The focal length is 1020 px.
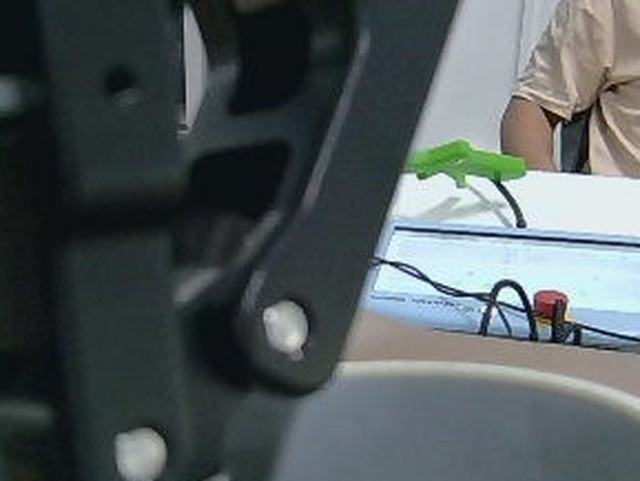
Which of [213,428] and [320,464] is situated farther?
[320,464]

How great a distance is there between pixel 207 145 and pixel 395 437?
6.5 centimetres

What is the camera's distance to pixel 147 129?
0.298 ft

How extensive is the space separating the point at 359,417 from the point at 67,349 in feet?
0.248

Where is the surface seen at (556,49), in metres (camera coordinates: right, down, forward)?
(0.382, -0.307, 1.705)

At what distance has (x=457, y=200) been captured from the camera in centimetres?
121.9

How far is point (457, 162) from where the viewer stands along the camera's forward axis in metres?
1.155

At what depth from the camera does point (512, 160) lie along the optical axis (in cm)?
121.6

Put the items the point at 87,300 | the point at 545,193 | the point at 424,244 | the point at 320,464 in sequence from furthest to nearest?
1. the point at 545,193
2. the point at 424,244
3. the point at 320,464
4. the point at 87,300

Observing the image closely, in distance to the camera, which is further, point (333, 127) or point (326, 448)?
point (326, 448)

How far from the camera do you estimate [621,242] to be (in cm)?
104.5

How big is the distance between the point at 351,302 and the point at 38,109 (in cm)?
3.8

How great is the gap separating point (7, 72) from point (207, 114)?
0.105 ft

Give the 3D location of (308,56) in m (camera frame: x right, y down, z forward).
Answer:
(-0.001, -0.019, 0.110)

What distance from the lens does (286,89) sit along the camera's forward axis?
0.112 m

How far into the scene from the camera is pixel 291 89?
111mm

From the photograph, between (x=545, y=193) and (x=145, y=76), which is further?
(x=545, y=193)

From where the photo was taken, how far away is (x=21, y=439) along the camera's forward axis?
9.4 centimetres

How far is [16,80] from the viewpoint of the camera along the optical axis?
0.088 metres

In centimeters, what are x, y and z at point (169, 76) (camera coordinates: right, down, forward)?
(-1.4, -1.5, 9.3)

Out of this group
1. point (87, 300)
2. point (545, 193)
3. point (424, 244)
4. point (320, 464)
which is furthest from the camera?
point (545, 193)
